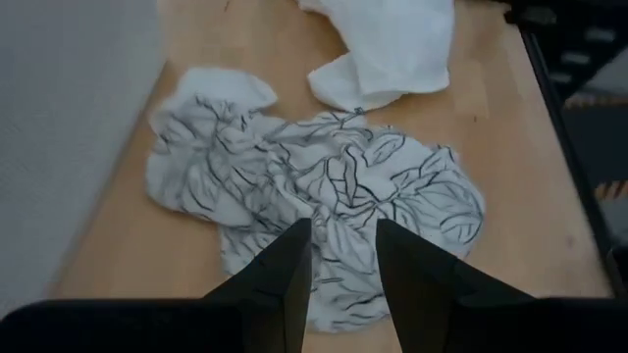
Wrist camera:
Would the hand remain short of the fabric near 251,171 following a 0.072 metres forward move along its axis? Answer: yes
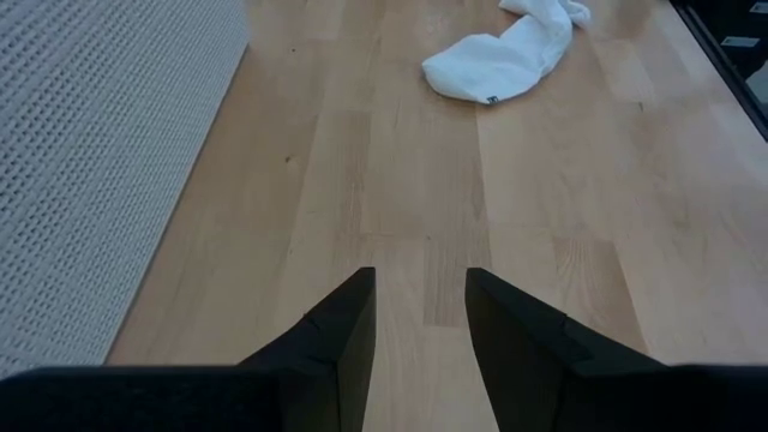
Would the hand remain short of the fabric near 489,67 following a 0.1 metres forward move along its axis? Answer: yes
